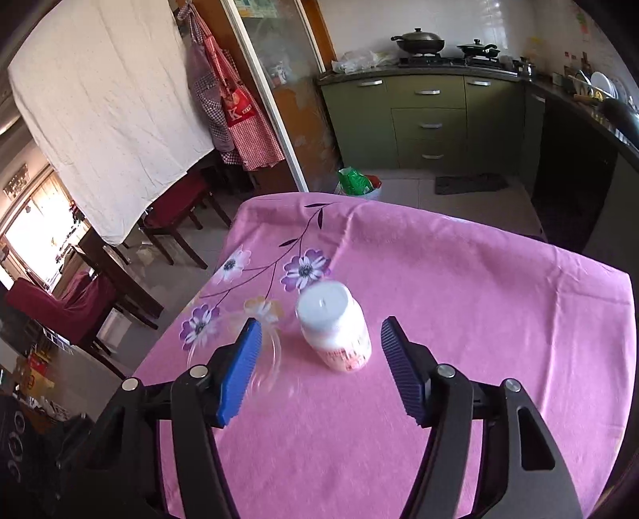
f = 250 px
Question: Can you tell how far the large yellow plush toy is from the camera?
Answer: I can't find the large yellow plush toy in this picture.

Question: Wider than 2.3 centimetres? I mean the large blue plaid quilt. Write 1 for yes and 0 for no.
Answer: No large blue plaid quilt in view, so I can't say.

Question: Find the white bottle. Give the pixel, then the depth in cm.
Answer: <335, 331>, 15.4 centimetres

